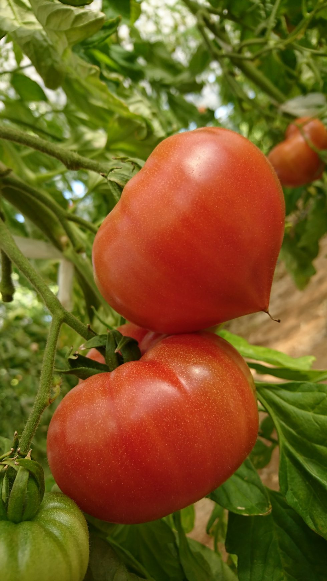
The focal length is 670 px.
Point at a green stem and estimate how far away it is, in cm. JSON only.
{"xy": [43, 385], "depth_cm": 27.5}
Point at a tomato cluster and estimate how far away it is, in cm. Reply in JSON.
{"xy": [166, 293], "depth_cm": 27.4}
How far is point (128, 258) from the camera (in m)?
0.276
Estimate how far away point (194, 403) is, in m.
0.265
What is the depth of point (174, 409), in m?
0.262
